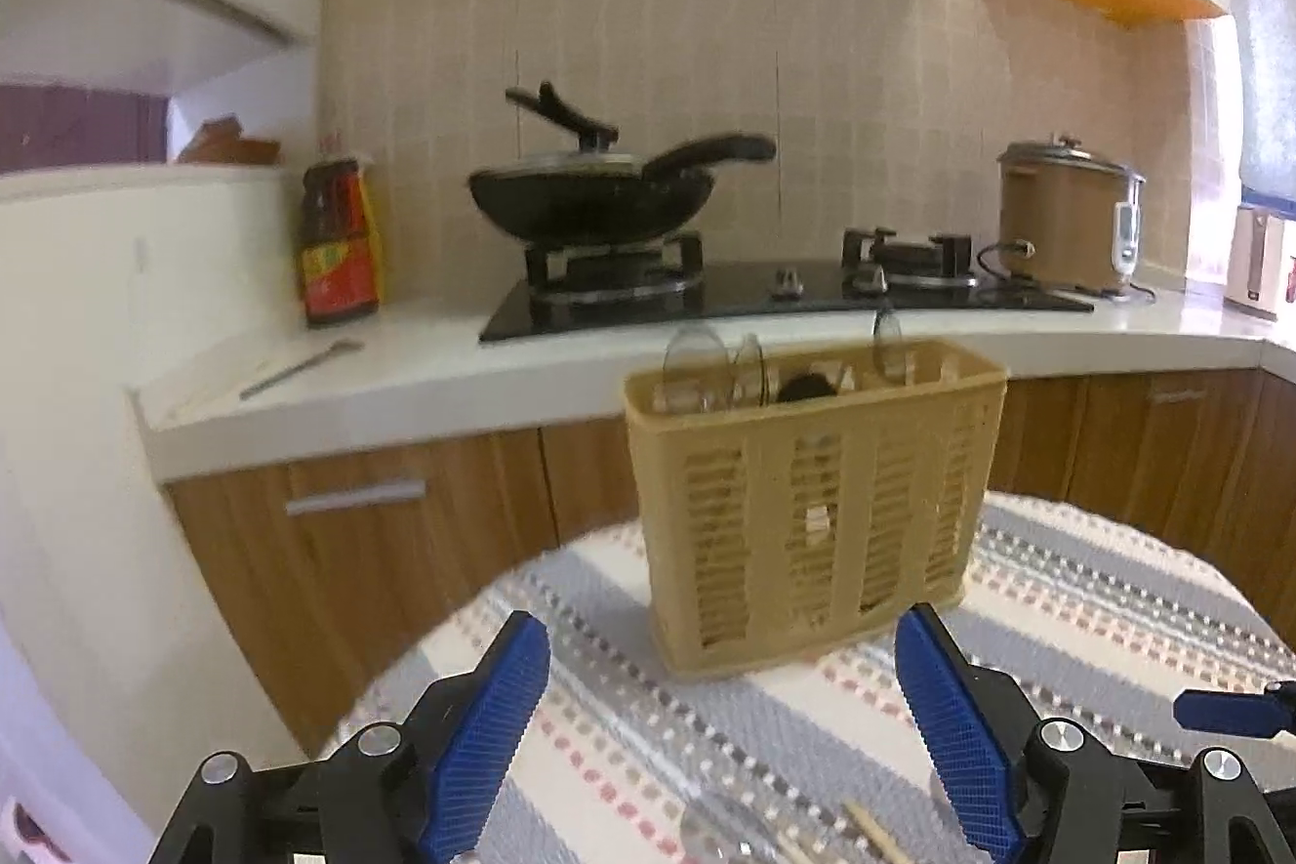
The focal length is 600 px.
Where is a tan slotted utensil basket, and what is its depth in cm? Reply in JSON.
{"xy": [813, 504], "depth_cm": 26.2}
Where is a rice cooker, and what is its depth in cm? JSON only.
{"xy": [1067, 226], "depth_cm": 80.1}
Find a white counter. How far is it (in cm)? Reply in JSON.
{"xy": [384, 396], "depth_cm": 41.1}
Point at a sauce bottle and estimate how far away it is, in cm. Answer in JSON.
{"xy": [340, 250], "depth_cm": 67.8}
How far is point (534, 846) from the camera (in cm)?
20.5
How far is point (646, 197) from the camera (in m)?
0.580
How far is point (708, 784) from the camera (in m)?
0.238
